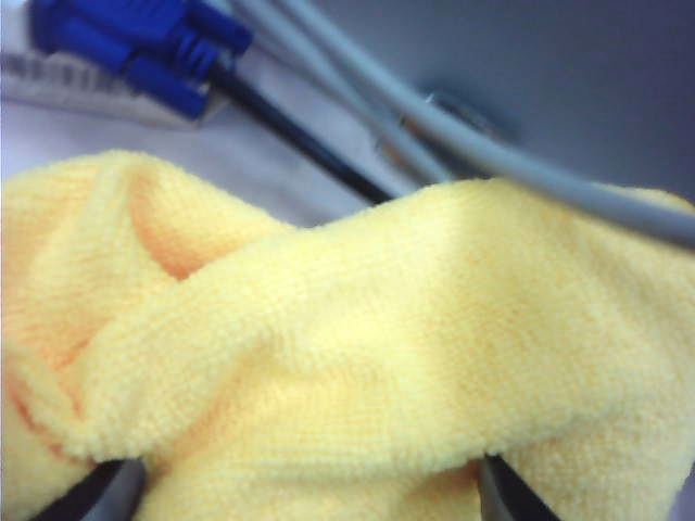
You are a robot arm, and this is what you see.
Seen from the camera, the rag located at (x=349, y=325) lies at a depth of 98 mm.
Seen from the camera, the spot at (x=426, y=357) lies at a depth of 98 mm.
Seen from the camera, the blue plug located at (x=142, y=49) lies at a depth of 112 mm.
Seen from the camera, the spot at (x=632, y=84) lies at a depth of 150 mm.
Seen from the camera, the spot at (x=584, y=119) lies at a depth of 163 mm.
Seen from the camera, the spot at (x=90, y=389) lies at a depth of 87 mm.
